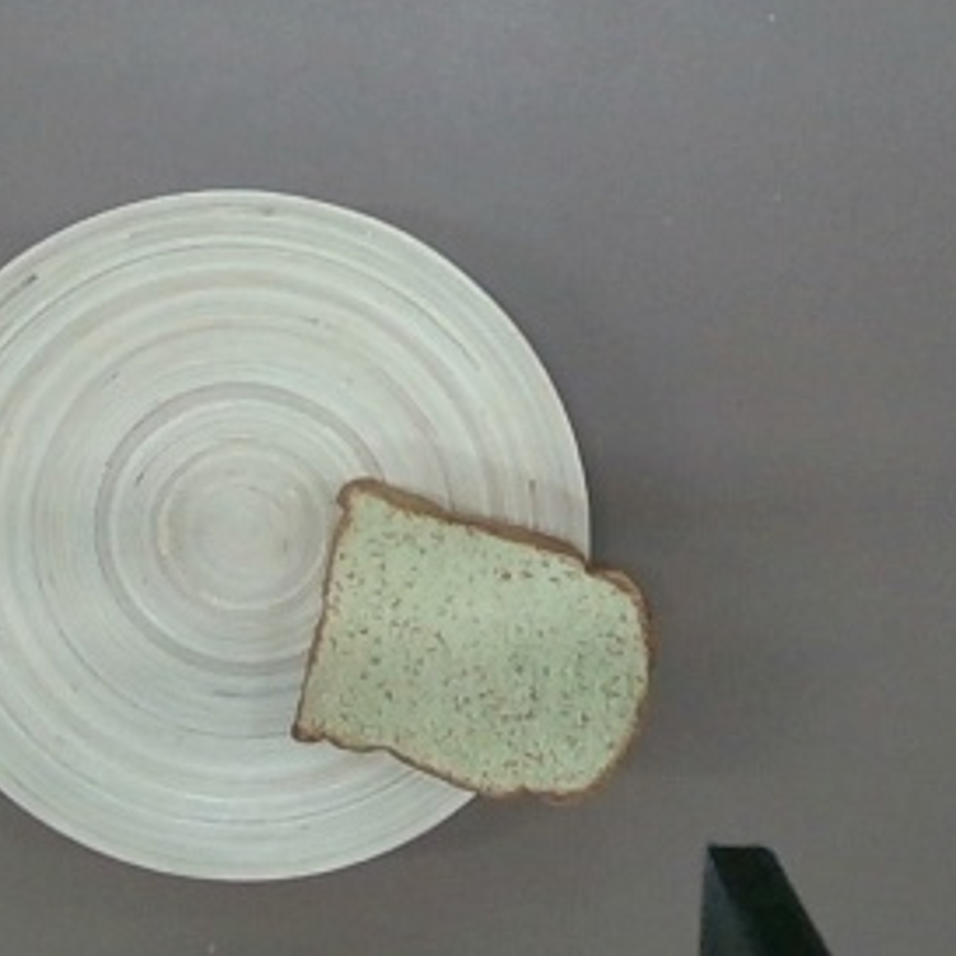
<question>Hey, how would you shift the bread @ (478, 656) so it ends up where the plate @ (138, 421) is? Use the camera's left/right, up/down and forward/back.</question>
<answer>14.5 cm left, 9.5 cm up and 2.8 cm forward.</answer>
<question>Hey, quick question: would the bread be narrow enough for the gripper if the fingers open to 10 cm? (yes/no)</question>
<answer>No.</answer>
